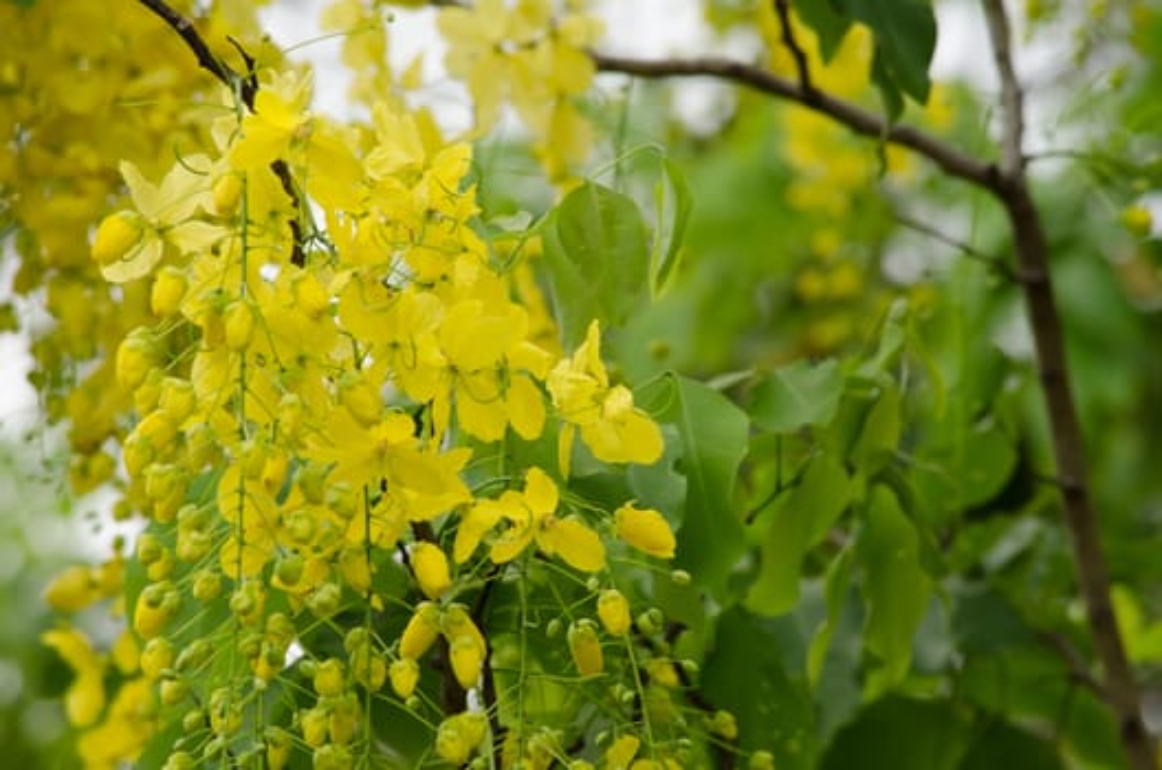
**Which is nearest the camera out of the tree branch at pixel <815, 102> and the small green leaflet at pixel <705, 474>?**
The small green leaflet

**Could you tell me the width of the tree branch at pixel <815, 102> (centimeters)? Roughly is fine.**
1 cm

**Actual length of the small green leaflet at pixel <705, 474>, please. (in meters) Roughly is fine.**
0.09 m

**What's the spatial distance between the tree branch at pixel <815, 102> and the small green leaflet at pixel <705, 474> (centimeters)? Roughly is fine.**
33 cm

